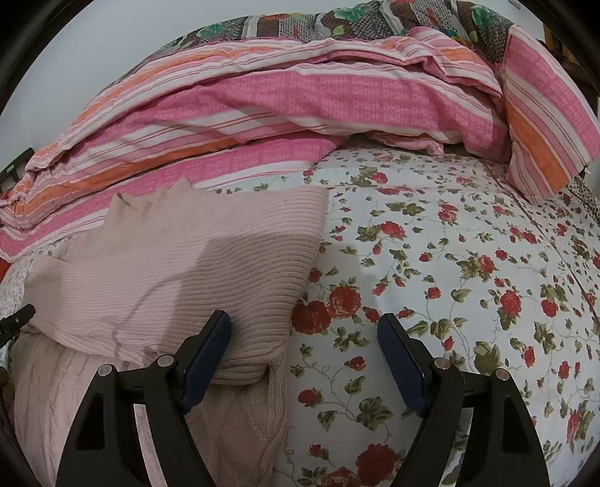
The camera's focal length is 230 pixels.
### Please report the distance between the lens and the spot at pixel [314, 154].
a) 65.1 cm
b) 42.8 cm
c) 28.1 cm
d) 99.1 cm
c) 28.1 cm

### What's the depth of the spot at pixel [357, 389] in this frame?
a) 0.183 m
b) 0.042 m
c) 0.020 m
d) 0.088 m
d) 0.088 m

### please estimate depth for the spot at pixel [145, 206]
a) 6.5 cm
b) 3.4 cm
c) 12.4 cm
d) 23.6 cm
d) 23.6 cm

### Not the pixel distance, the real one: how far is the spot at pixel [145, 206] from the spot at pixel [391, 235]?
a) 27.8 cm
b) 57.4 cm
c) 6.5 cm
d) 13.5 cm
a) 27.8 cm

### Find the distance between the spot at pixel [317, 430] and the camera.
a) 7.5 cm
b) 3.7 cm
a) 7.5 cm

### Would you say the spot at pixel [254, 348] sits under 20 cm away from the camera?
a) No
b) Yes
b) Yes

